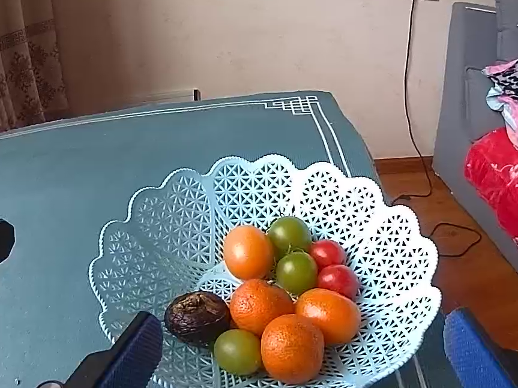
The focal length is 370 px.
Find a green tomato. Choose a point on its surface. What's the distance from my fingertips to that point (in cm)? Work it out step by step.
Where the fingertips would meet: pixel (306, 311), depth ≈ 12.9 cm
Green tomato: pixel (295, 270), depth ≈ 24.6 cm
Ahead = object depth − fingertip depth = 24.6 − 12.9 = 11.7 cm
Right of the fingertips ≈ -0.7 cm
Down from the fingertips ≈ 0.4 cm
Total distance = √(ahead² + right² + down²) = √(11.7² + (-0.7)² + 0.4²) = 11.7 cm
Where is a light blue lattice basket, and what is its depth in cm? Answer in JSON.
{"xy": [161, 253], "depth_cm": 25.4}
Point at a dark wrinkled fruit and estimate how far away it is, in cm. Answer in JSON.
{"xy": [198, 316], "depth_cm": 20.5}
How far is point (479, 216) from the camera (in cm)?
145.3
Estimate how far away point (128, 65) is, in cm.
132.8
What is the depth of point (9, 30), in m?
0.788
